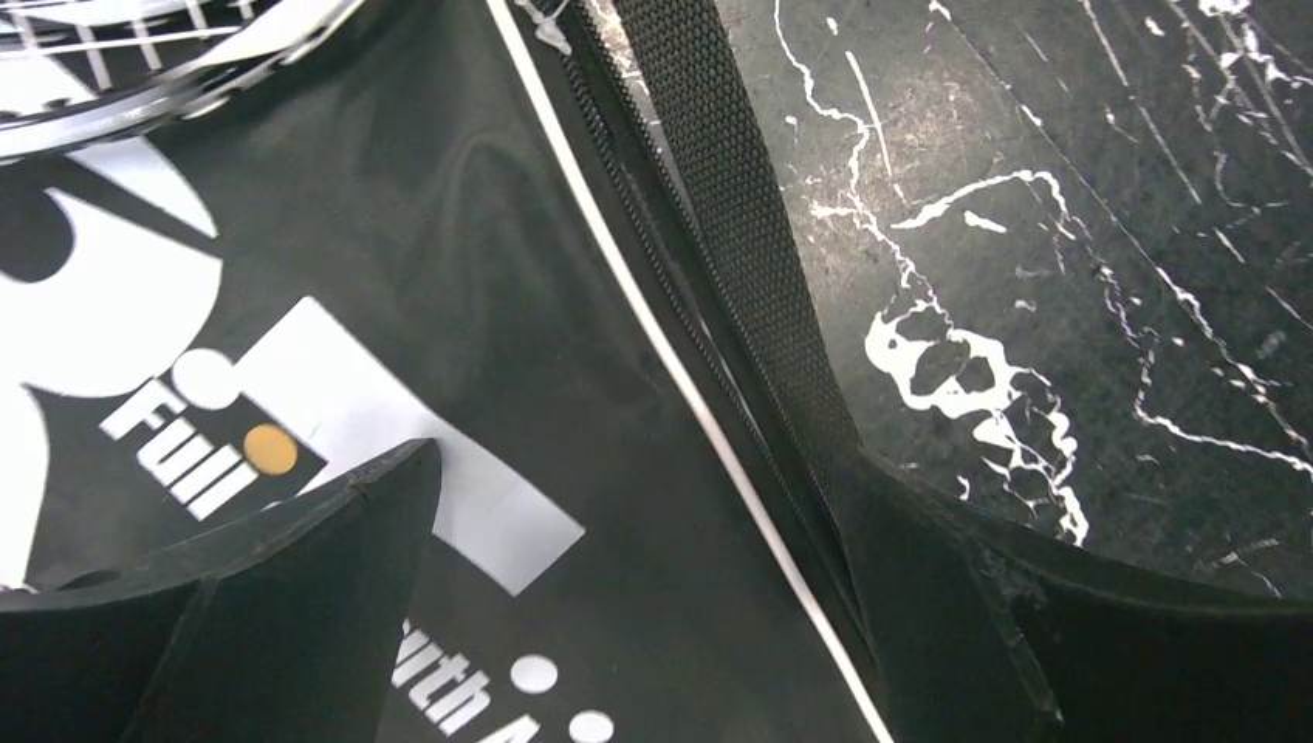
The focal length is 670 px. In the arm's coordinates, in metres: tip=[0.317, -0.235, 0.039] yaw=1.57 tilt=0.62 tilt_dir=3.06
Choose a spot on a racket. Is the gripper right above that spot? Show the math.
Racket: at (116, 65)
Spot straight below the gripper: (632, 439)
Gap right in the image ≈ -0.093 m
Gap up in the image ≈ 0.078 m
Image right, in the arm's axes = (cos(yaw), sin(yaw)) = (cos(1.57), sin(1.57)) = (0.001, 1.000)
Image up, in the arm's axes = (-sin(yaw), cos(yaw)) = (-1.000, 0.001)
Move = gap right · image right + gap up · image up = -0.093 · (0.001, 1.000) + 0.078 · (-1.000, 0.001) = (-0.078, -0.093) m
Goal = tip + move = (0.317, -0.235) + (-0.078, -0.093) = (0.239, -0.328) m
Length of the move = √((-0.078)² + (-0.093)²) = 0.121 m
Lined up (within 0.02 m)? 0.121 ≥ 0.02, so no
